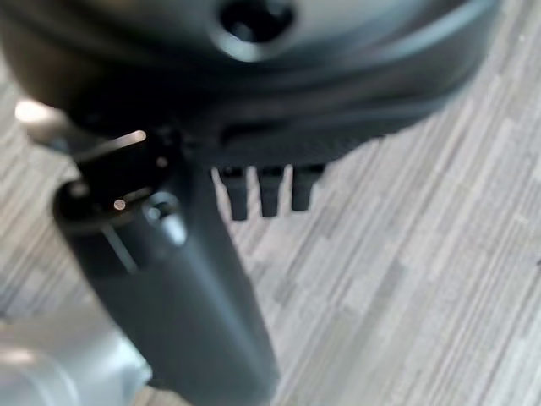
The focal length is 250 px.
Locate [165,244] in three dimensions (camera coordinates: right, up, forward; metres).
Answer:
(-0.022, -0.007, 0.053)

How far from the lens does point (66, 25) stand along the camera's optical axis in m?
0.041

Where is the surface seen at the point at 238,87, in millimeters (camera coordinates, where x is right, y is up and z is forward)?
(-6, 23, 48)

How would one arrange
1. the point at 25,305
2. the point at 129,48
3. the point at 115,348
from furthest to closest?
the point at 25,305
the point at 115,348
the point at 129,48

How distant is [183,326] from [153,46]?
0.061 m

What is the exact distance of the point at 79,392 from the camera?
0.099 metres

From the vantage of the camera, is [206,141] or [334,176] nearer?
[206,141]

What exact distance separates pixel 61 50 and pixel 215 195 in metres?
0.042

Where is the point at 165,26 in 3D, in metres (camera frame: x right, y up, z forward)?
(-0.017, 0.029, 0.040)

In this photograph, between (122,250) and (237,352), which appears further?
(237,352)

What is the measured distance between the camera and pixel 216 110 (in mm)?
51

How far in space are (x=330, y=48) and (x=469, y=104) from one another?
727 millimetres

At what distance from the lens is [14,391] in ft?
0.275

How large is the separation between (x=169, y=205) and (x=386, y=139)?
609 millimetres

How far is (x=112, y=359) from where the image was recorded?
113mm

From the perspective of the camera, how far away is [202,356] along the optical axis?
0.268 feet

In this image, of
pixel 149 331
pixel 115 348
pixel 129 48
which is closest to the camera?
pixel 129 48

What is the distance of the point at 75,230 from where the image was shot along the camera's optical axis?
49 millimetres

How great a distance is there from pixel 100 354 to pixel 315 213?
45.7 centimetres

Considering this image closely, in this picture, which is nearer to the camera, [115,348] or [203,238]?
[203,238]

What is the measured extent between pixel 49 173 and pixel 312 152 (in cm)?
68.2

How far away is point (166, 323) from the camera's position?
0.063 m

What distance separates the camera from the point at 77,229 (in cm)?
4.9
